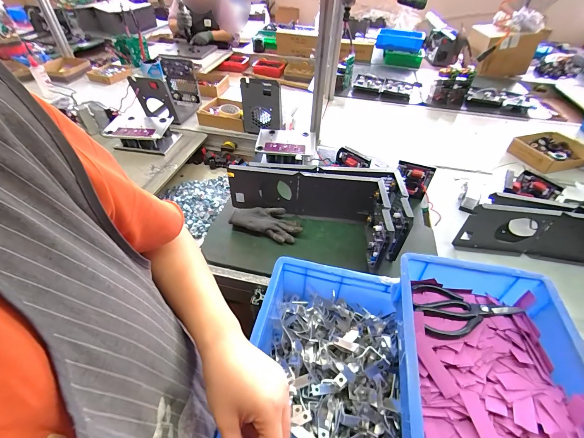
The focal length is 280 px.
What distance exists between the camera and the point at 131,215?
257 mm

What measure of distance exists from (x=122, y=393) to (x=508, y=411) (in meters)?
0.390

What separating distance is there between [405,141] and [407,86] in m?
0.288

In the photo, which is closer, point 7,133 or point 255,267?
point 7,133

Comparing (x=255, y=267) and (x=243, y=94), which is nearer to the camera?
(x=255, y=267)

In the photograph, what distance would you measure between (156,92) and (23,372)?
111.1 cm

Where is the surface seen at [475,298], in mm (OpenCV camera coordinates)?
(286, 124, 435)

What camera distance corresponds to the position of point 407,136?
4.919 ft

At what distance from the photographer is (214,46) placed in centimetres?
200.5

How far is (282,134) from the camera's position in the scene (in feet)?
3.327

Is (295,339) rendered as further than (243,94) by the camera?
No

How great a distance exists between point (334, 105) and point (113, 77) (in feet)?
3.919

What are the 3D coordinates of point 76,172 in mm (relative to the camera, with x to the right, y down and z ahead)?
(-157, -34, 203)

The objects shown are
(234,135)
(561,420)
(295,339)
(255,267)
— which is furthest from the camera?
(234,135)

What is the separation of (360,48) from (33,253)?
2105 millimetres

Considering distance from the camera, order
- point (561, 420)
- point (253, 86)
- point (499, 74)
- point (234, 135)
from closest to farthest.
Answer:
1. point (561, 420)
2. point (253, 86)
3. point (234, 135)
4. point (499, 74)

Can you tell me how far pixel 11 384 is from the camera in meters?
0.144

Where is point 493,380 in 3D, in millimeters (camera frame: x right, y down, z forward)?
(248, 199, 343)

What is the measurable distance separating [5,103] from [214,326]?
23.1cm

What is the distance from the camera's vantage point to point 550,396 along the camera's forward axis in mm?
327

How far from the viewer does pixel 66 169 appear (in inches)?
7.77

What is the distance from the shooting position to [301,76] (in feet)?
5.678

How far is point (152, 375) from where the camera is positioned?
227 millimetres
